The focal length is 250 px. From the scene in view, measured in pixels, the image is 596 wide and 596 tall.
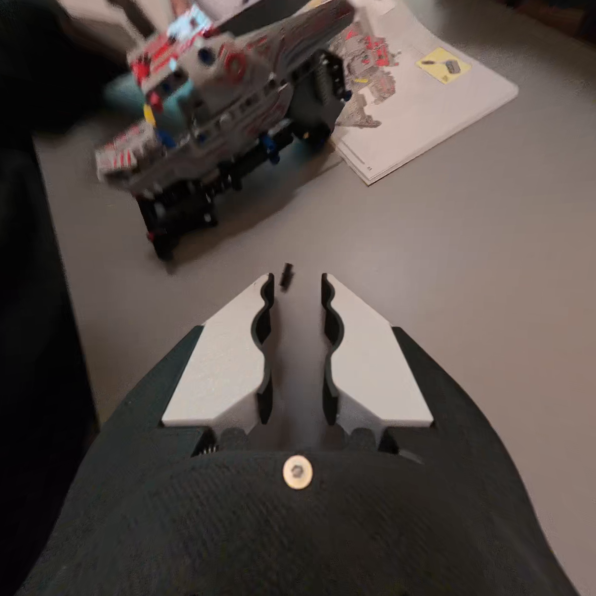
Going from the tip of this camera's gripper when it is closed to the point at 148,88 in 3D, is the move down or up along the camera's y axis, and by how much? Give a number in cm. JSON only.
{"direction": "up", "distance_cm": 8.6}

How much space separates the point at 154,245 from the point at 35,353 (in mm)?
148

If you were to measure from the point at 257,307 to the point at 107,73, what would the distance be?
13.06 inches

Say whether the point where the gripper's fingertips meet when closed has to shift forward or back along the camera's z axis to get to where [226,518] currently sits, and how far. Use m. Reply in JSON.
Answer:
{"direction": "back", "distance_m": 0.109}

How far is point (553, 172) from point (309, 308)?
0.589 feet

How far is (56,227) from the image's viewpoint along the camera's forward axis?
233 millimetres

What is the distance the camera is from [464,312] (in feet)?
0.482

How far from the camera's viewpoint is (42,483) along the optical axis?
207 mm

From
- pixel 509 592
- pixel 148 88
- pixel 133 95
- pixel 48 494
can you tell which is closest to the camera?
pixel 509 592

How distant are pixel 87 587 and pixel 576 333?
0.205 m

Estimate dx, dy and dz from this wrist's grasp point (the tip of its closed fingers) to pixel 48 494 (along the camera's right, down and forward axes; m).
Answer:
(-0.202, 0.173, 0.050)

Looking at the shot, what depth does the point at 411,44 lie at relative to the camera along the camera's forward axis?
0.216 metres

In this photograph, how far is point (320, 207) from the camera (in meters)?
0.186

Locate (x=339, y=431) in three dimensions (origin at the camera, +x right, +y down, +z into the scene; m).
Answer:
(0.023, 0.075, 0.141)

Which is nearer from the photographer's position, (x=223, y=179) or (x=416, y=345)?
(x=416, y=345)

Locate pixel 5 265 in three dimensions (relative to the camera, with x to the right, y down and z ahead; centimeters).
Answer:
(-24.6, -2.8, 21.0)

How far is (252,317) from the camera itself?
0.318ft

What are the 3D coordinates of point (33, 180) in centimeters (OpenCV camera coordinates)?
(-27.1, -12.1, 25.6)

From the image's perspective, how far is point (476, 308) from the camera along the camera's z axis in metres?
0.146

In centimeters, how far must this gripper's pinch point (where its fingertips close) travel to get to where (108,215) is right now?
19.6

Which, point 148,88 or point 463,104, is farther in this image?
point 463,104

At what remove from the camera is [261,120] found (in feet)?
0.497

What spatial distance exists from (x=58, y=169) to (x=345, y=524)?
0.379m

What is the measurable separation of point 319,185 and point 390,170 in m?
0.052

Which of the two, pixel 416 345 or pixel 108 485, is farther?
pixel 416 345

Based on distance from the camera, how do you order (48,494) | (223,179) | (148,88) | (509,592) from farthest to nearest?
(48,494) → (223,179) → (148,88) → (509,592)

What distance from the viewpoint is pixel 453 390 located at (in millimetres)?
70
